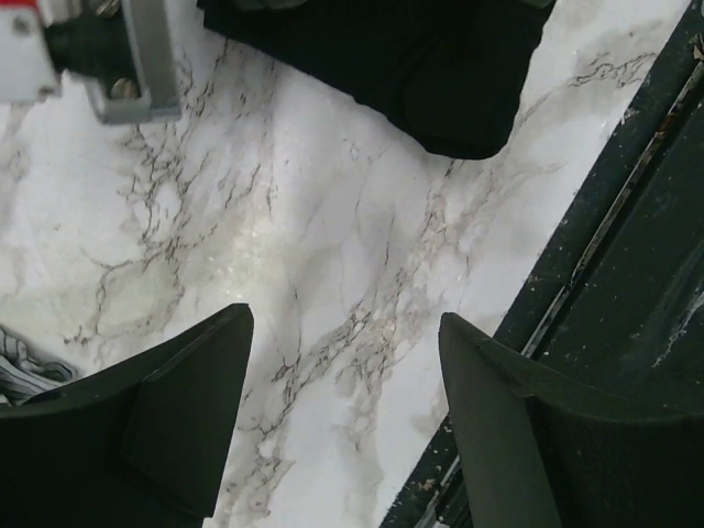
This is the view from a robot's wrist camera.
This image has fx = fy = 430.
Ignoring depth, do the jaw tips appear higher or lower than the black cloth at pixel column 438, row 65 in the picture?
lower
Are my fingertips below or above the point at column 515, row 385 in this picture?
above
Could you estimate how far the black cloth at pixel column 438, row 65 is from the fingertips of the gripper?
11.7 cm
